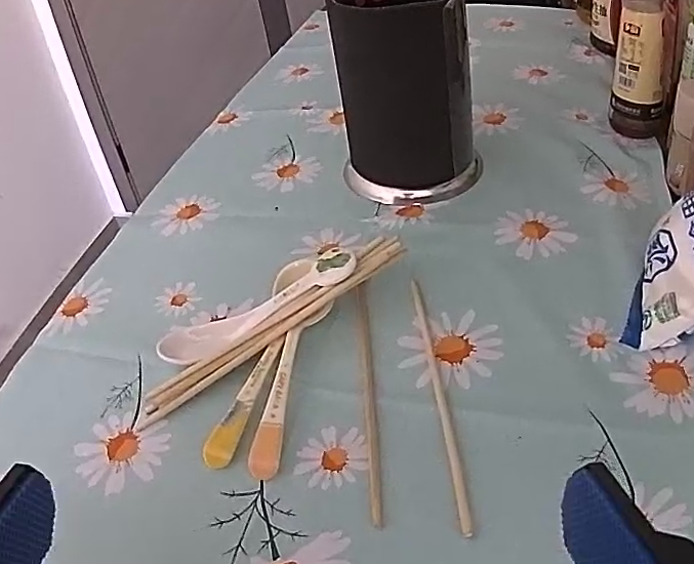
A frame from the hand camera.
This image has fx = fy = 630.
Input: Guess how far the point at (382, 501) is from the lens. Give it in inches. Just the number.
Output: 12.2
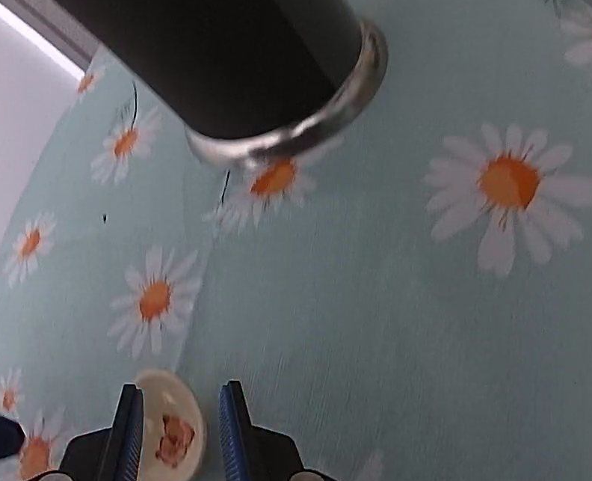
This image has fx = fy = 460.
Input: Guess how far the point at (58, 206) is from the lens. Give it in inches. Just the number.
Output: 11.4
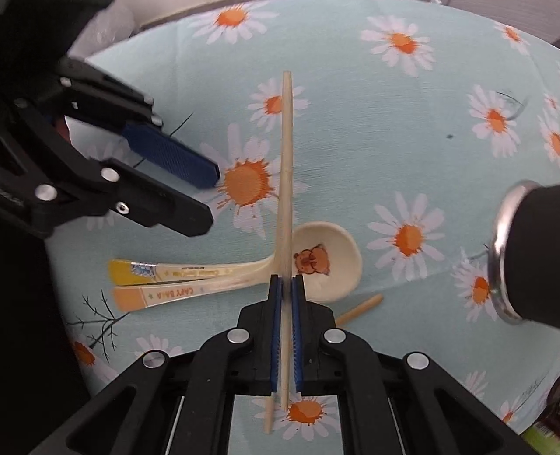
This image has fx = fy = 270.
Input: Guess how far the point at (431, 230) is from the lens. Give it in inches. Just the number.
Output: 6.0
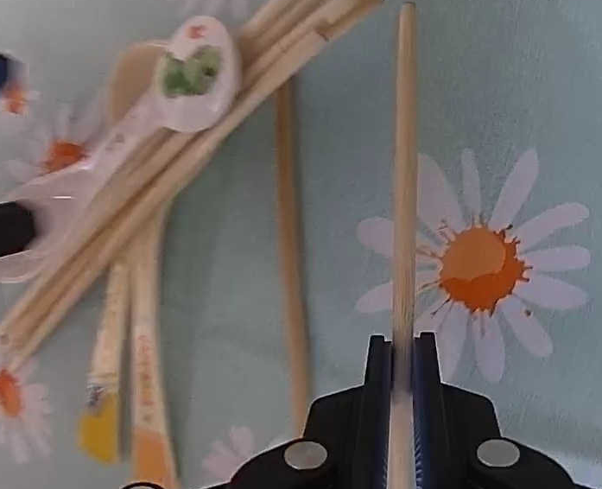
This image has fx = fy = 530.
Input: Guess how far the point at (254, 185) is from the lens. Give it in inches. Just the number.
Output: 6.5
